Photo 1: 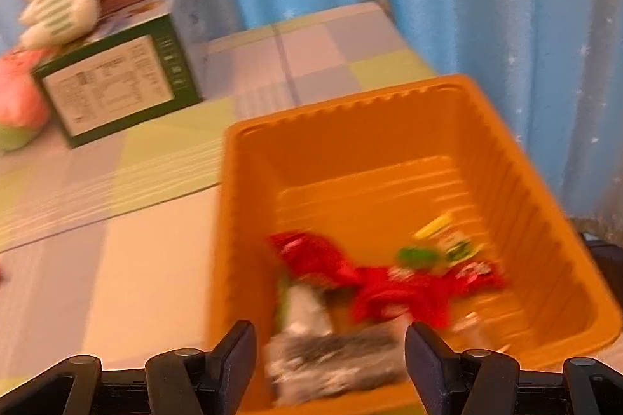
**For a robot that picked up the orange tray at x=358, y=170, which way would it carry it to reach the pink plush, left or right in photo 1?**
Left.

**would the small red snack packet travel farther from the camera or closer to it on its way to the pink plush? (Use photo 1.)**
Farther.

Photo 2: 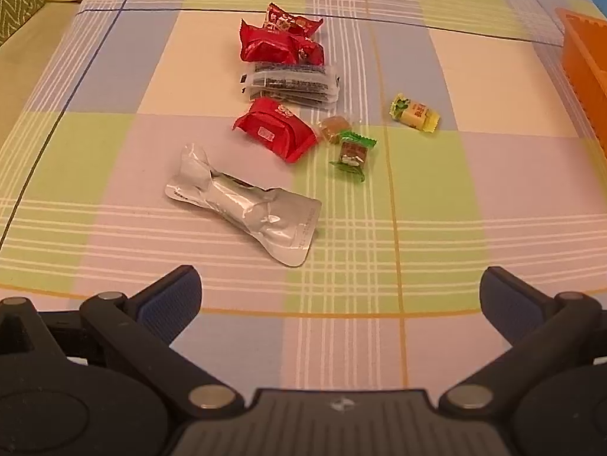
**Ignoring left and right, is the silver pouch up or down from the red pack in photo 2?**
Down.

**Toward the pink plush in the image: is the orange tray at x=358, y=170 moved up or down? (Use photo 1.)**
Up.

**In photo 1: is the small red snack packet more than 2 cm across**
Yes.

